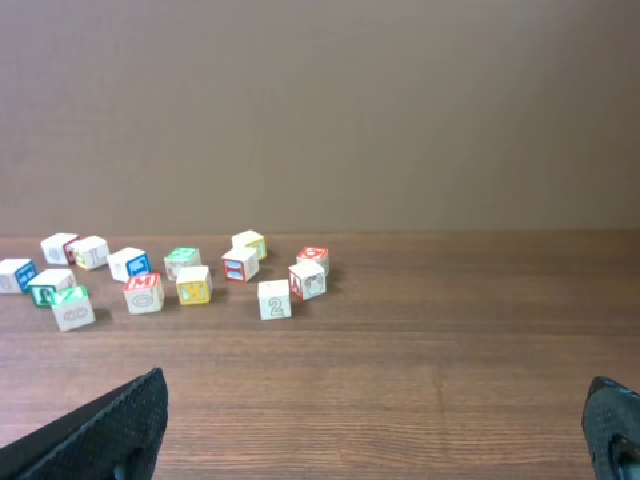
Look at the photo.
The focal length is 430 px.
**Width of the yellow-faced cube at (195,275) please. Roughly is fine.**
I'd put it at 3 centimetres.

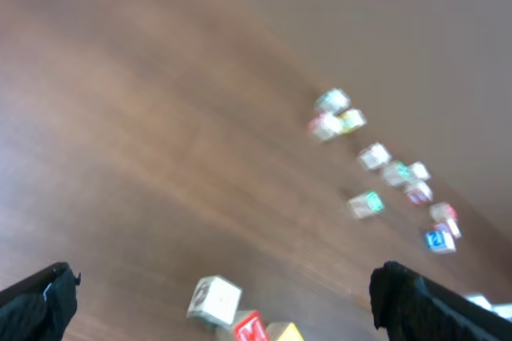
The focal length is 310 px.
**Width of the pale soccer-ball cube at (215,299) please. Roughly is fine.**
I'd put it at 4 centimetres.

